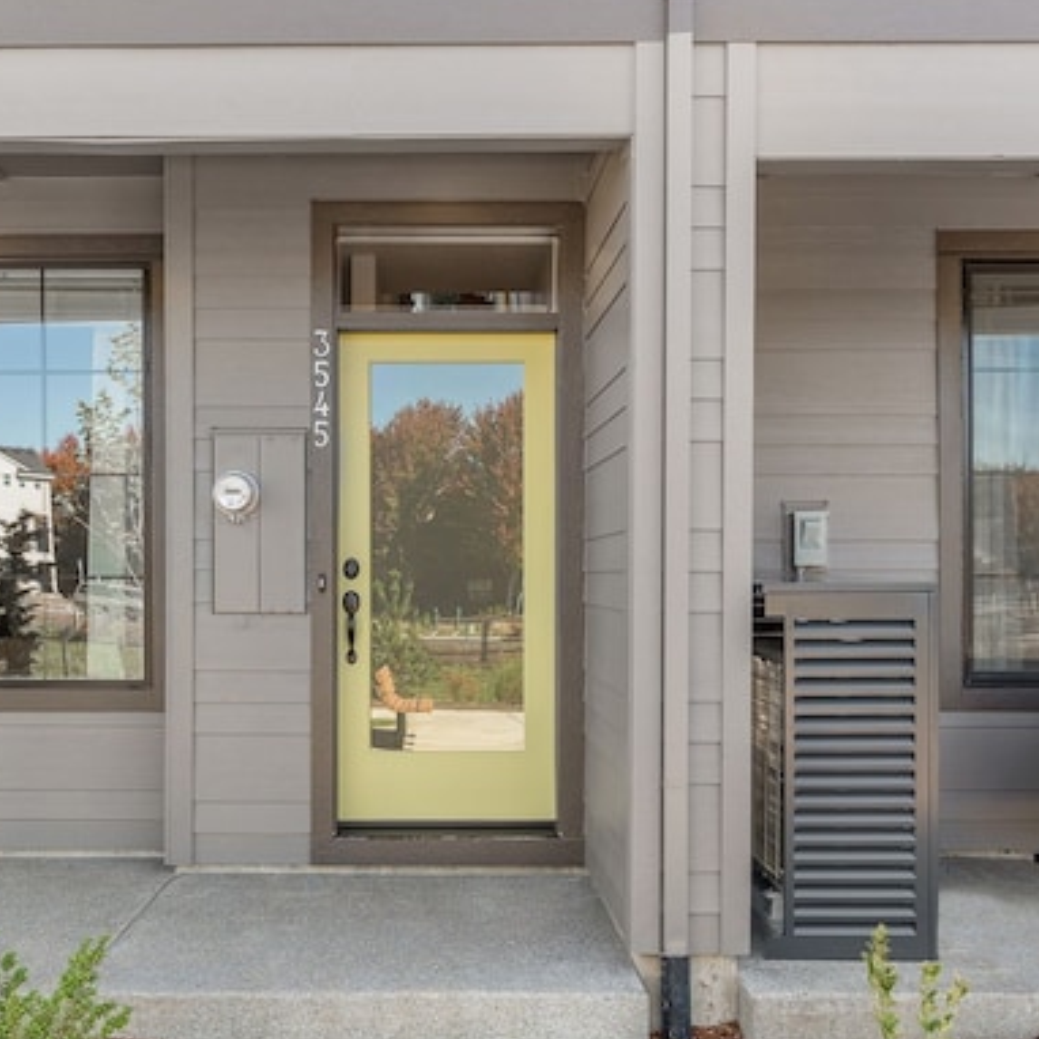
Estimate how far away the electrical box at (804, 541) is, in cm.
381.6
